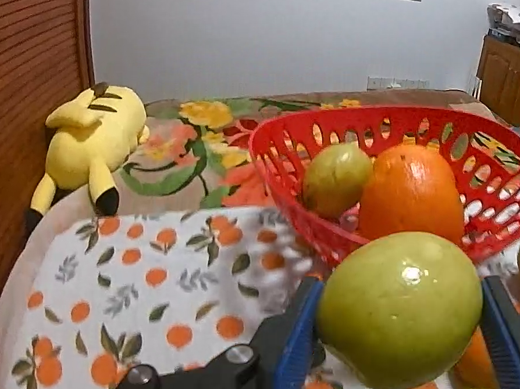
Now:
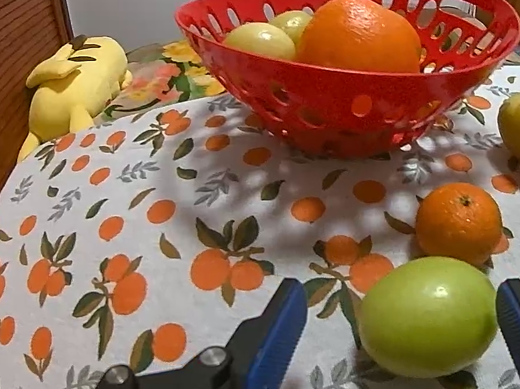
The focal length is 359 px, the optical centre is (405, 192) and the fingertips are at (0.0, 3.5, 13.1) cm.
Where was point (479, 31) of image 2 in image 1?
[507, 173]
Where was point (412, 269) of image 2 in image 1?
out of view
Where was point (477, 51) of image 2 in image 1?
[505, 192]
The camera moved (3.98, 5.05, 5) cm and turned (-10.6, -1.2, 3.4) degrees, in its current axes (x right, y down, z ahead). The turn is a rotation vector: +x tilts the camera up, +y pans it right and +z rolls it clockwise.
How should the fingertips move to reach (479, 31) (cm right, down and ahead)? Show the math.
Match in image 1: (507, 173)
Lens distortion: too large to triangulate
Estimated depth ≈ 27.7 cm
Right of the camera ≈ 6.3 cm
Down from the camera ≈ -13.6 cm
Offset = (right, down, depth) - fingertips = (6.3, -13.6, 27.7) - (0.0, 3.5, 13.1) = (6.3, -17.1, 14.6) cm
Is that point where the fingertips would close? no
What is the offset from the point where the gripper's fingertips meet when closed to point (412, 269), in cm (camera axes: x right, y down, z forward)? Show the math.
Match in image 1: out of view, so can't triangulate
Estimated depth ≈ 13.8 cm
Right of the camera = (x - centre x) · depth / focal length = (412 - 405) · 13.8 / 359 = 0.3 cm
Down from the camera = (y - centre y) · depth / focal length = (269 - 192) · 13.8 / 359 = 3.0 cm
Offset = (right, down, depth) - fingertips = (0.3, 3.0, 13.8) - (0.0, 3.5, 13.1) = (0.3, -0.5, 0.7) cm
Is that point where the fingertips would close? maybe
